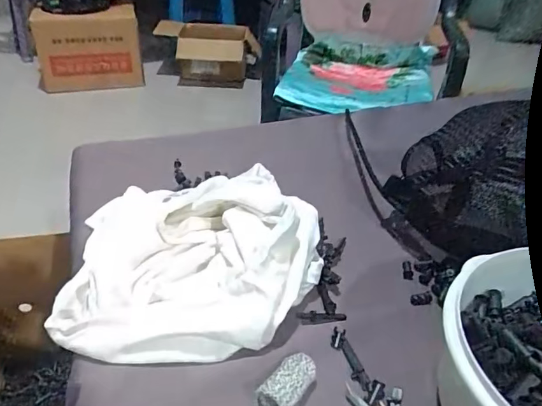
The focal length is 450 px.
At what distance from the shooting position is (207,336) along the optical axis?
30.9 cm

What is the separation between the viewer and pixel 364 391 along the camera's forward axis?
295 millimetres

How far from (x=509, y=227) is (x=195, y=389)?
0.930 feet

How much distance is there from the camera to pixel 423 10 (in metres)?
1.050

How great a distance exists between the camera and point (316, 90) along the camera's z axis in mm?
1115

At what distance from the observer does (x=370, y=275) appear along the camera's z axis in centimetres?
38.3

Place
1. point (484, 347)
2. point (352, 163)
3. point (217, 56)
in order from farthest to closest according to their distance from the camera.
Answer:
point (217, 56), point (352, 163), point (484, 347)

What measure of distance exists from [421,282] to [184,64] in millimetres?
1754

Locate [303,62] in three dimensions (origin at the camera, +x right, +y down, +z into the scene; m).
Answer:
(0.086, -0.372, 1.181)

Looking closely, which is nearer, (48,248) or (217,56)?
(48,248)

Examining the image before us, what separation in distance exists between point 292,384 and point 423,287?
0.485 feet

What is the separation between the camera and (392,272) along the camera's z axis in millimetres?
384

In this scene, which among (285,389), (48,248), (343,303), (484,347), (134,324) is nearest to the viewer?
(484,347)

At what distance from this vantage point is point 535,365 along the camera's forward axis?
9.25 inches

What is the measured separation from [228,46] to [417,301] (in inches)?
64.68

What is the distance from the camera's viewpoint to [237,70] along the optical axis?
1.886m

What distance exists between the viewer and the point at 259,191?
377 mm

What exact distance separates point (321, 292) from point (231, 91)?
1687mm

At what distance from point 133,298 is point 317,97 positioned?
2.700 feet

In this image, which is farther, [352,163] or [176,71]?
[176,71]

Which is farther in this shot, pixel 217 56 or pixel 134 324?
pixel 217 56

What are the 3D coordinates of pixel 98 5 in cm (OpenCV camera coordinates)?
(-71.6, -82.0, 186.0)

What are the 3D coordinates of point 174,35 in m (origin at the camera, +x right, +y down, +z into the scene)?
(-0.406, -0.702, 1.883)
